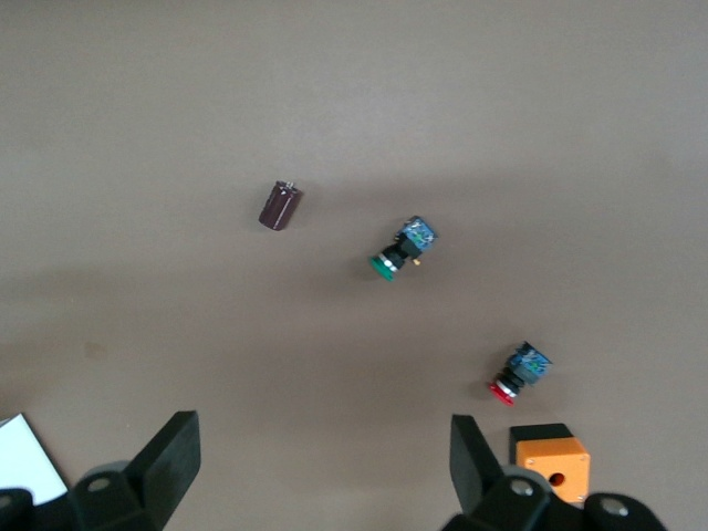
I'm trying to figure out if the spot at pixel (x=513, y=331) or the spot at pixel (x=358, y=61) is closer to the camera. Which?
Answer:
The spot at pixel (x=358, y=61)
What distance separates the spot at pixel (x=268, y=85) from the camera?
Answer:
476 millimeters
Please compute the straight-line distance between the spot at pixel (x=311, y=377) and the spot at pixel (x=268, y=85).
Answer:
363 millimeters
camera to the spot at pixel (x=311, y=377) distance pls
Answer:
566 millimeters
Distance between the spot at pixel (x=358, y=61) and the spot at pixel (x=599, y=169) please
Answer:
301 millimeters
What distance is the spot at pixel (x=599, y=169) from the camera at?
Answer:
492 millimeters
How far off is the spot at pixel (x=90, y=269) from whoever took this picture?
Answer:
533 millimeters
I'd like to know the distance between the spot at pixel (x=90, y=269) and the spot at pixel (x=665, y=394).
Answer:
764 millimeters
